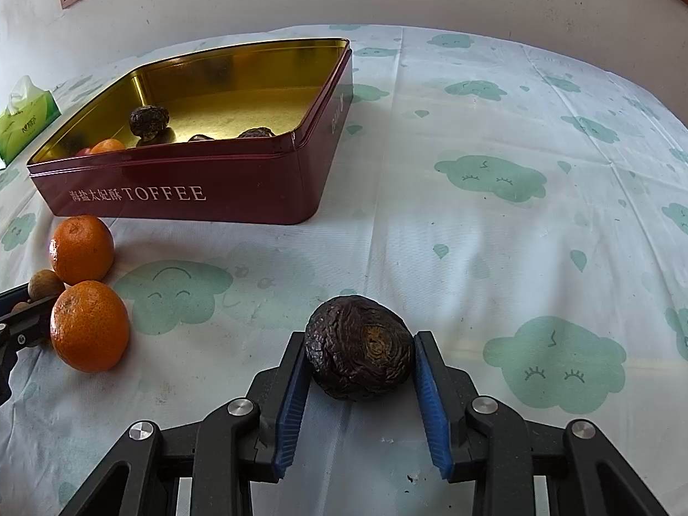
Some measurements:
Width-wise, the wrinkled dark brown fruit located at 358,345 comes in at 4cm.
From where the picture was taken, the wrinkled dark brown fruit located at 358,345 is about 10cm away.
